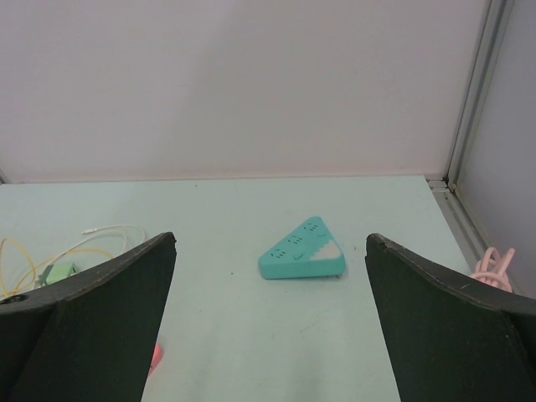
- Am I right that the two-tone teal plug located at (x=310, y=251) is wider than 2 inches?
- yes
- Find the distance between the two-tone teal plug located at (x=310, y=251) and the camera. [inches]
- 19.9 inches
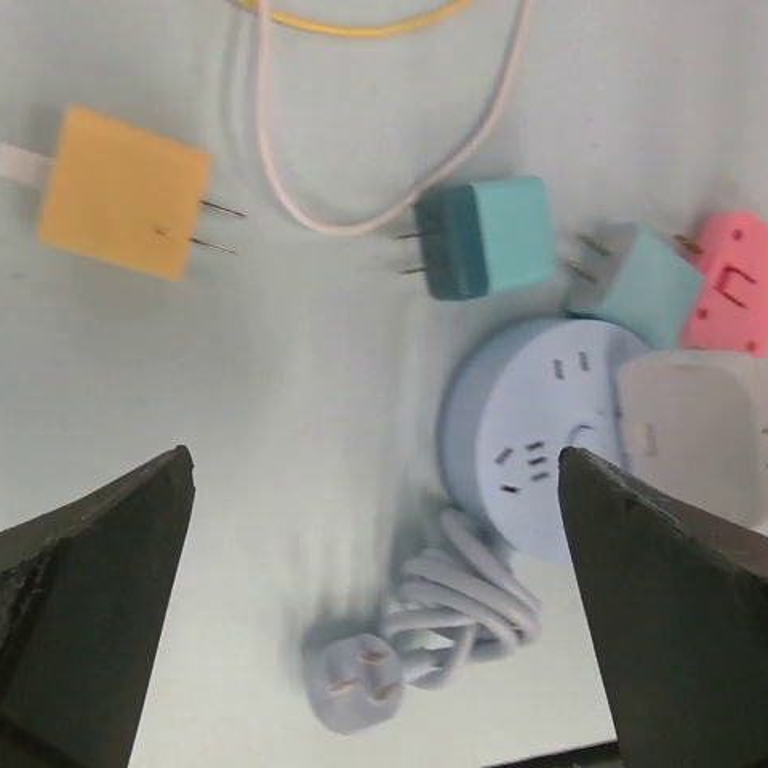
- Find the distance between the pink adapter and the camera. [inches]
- 11.4 inches
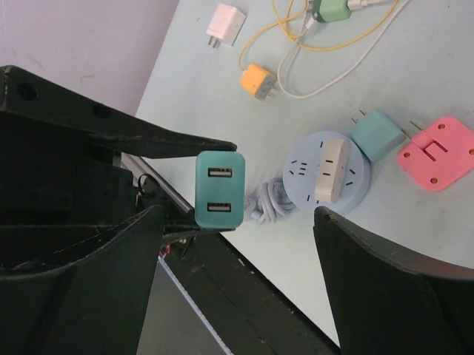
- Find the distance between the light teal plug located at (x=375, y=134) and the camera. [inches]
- 12.1 inches
